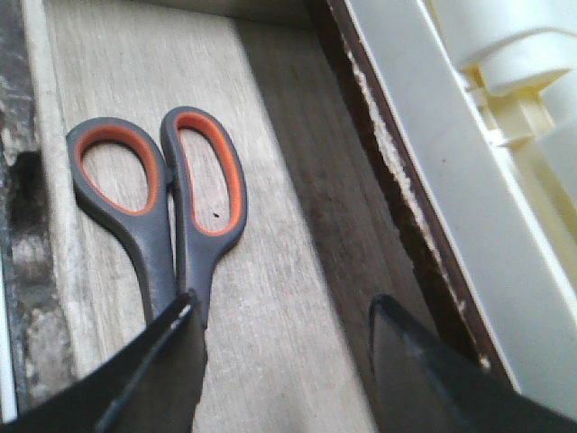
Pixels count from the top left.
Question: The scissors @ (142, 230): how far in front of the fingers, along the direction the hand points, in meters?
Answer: 0.069 meters in the pointing direction.

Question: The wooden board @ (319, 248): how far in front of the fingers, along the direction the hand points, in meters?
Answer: 0.109 meters in the pointing direction.

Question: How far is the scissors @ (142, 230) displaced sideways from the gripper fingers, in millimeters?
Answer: Probably 61 millimeters left.

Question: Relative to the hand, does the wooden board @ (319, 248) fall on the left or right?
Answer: Hmm, right.

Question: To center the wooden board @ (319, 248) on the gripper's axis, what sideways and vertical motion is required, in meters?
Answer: The gripper should go 0.015 meters right and 0.030 meters down.

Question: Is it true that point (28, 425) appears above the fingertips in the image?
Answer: No.

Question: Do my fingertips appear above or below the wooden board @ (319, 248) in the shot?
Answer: The fingertips appear below the wooden board @ (319, 248) in the shot.

